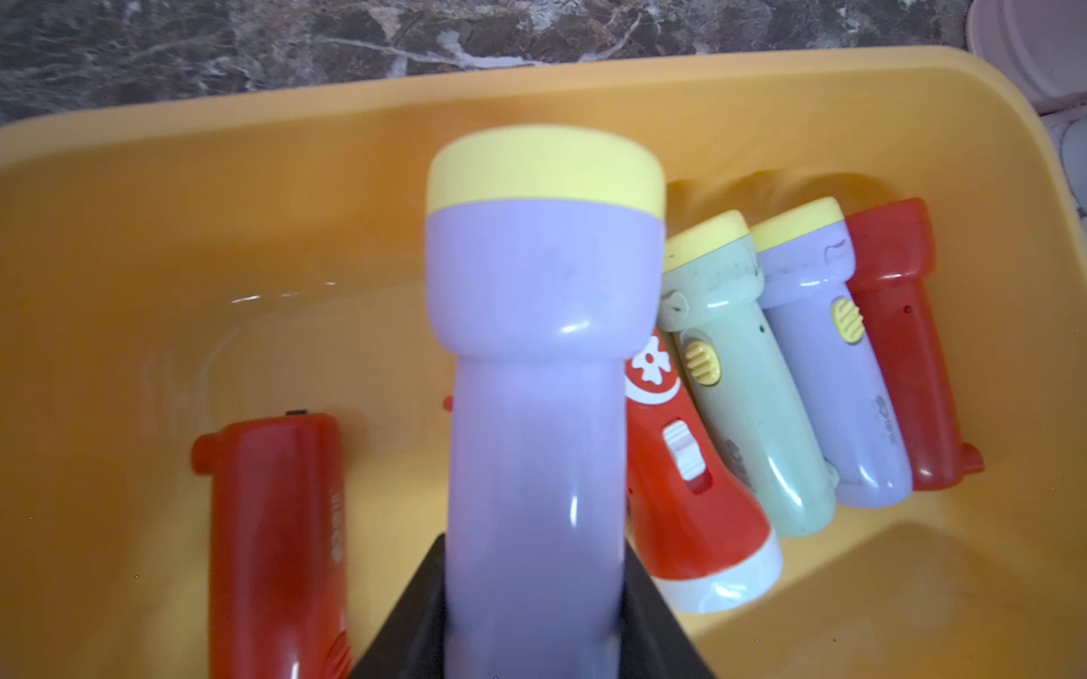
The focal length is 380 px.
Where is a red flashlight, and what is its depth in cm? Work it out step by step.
Location: (892, 230)
Edge pixels: (878, 207), (941, 488)
Size in the image = √((941 − 878)² + (488 − 207)²) = 288 px
Physical size ≈ 11.5 cm
Depth = focal length × physical size ÷ size in the image = 380 × 11.5 ÷ 288 = 15.2 cm
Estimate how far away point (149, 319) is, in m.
0.12
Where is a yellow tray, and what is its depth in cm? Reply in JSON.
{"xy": [213, 232], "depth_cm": 11.2}
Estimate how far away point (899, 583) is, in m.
0.18
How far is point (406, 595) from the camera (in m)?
0.07
